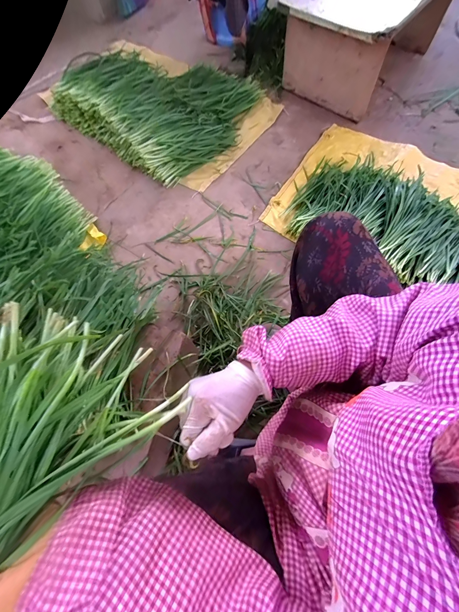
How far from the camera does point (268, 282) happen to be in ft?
2.64

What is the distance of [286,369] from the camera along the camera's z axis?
1.027ft

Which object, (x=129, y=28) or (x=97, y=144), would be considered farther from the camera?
(x=129, y=28)

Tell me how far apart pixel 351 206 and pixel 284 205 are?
8.55 inches

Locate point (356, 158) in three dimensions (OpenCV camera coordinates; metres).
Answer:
(0.449, -0.522, 0.916)

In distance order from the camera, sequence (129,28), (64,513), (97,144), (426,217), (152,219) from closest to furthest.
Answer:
(64,513) < (426,217) < (152,219) < (97,144) < (129,28)

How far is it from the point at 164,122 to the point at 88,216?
43.1 cm

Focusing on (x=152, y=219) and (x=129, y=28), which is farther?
(x=129, y=28)

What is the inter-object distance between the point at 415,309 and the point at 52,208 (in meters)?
1.00

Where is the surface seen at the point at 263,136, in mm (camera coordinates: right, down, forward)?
(134, -669, 1017)

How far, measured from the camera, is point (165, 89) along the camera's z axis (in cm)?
97.3

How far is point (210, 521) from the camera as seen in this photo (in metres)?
0.29

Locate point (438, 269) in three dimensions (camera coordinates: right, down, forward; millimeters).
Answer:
(564, -97, 697)

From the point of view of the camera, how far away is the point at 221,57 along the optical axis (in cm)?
114.0

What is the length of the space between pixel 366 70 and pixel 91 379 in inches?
48.24

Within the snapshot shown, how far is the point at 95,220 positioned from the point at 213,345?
632 millimetres

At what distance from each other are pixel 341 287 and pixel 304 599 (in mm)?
383

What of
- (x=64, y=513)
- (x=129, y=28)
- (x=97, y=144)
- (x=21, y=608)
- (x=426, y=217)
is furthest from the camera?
(x=129, y=28)

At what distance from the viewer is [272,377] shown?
1.008ft

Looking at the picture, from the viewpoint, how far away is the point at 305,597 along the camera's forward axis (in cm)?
27.9

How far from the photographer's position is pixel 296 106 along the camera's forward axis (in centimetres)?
108.5

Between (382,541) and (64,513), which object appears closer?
(382,541)

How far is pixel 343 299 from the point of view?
37.2 cm
